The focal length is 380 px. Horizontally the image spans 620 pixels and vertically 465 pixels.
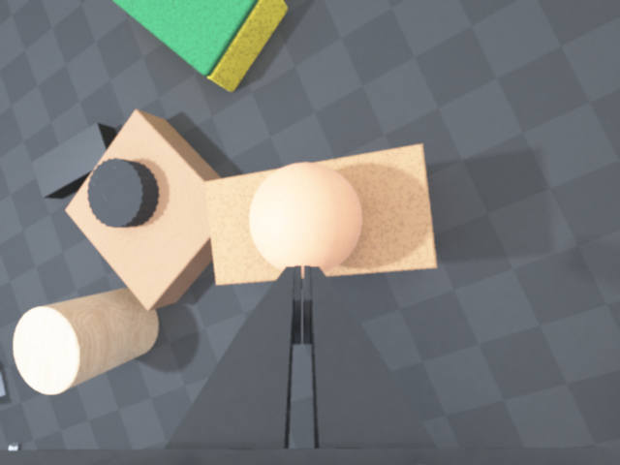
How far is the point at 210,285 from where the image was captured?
11.89 inches

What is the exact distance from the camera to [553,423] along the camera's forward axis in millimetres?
233

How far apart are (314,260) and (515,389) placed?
177 millimetres

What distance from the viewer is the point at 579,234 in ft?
0.74

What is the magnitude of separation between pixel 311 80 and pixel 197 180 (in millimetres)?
106

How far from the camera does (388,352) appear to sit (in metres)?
0.26

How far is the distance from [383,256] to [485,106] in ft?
0.42

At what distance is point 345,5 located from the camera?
263 mm

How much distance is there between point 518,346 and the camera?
0.778 ft

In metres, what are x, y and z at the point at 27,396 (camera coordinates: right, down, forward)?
(-0.269, 0.156, 0.367)

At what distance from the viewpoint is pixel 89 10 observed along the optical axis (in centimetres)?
32.9

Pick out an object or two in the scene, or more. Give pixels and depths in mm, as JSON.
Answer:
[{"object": "ball", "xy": [305, 217], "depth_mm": 143}, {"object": "cap", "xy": [123, 193], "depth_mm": 262}, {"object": "cylinder", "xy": [81, 338], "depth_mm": 249}, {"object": "box", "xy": [384, 210], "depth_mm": 181}, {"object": "block", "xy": [73, 161], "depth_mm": 316}]

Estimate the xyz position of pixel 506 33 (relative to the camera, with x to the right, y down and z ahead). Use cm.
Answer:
(11.9, -12.1, 23.4)

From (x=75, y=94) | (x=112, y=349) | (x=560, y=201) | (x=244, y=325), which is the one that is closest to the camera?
(x=244, y=325)

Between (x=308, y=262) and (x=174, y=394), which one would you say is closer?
(x=308, y=262)

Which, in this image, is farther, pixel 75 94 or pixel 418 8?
pixel 75 94

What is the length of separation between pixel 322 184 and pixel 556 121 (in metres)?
0.17

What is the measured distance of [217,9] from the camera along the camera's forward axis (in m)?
0.25
